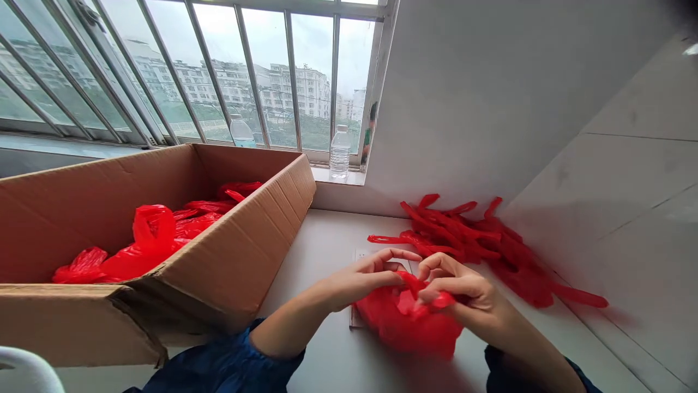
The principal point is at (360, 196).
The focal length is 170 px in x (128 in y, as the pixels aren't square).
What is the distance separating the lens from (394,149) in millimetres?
609

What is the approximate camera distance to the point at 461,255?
1.567 ft

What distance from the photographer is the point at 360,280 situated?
199mm

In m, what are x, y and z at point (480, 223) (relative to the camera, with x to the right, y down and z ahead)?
(0.431, 0.130, 0.617)

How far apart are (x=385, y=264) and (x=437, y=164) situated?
520 millimetres

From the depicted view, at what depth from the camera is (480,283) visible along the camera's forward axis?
7.14 inches

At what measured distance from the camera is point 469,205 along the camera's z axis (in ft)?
2.008

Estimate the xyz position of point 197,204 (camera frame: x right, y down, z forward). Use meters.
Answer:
(-0.433, 0.029, 0.458)

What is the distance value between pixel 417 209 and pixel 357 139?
1.483ft

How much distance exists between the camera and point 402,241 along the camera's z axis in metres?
0.488

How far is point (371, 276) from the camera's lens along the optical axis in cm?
20.2

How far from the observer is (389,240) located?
496 millimetres

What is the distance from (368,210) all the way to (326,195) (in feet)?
0.550

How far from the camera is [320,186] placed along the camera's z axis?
611 mm

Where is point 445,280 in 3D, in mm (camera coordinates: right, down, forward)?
(95, 125, 192)

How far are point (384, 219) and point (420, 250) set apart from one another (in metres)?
0.213

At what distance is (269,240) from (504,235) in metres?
0.633
